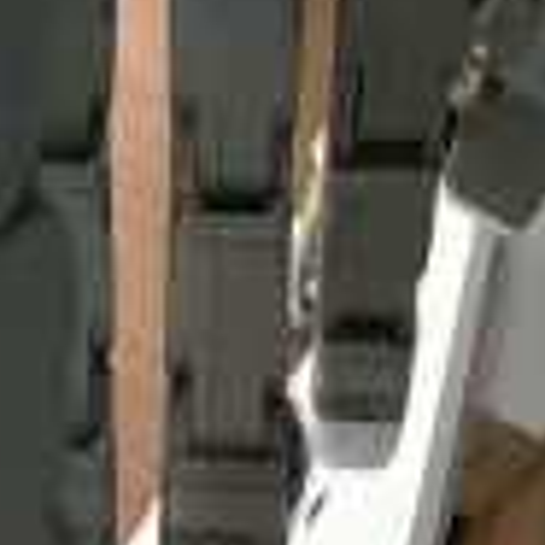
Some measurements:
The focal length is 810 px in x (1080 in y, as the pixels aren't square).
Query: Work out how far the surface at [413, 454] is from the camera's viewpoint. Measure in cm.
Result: 59.9
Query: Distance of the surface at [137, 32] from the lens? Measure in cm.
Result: 296.3
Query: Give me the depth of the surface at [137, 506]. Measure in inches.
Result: 92.2
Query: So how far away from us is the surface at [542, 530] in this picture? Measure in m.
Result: 1.699
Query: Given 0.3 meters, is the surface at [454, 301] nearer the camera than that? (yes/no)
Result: No
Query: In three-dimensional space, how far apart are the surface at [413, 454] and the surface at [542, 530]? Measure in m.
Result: 1.231
